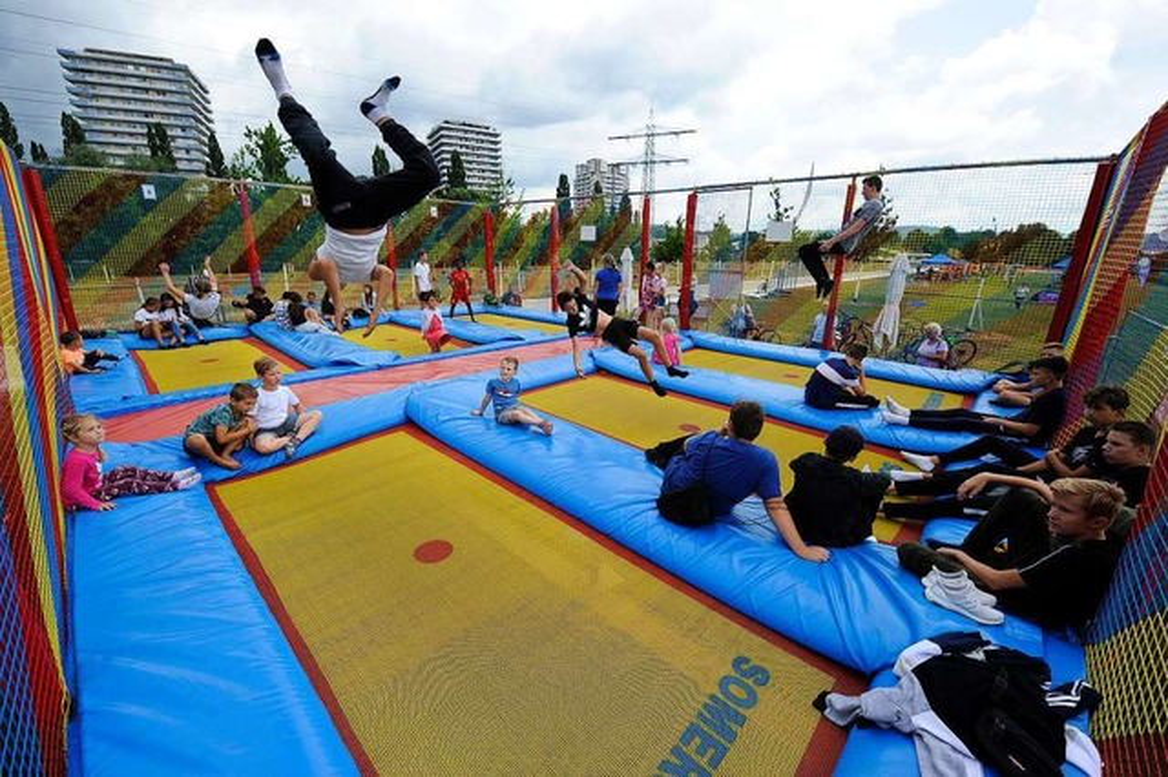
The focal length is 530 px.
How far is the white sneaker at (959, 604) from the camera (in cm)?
211.7
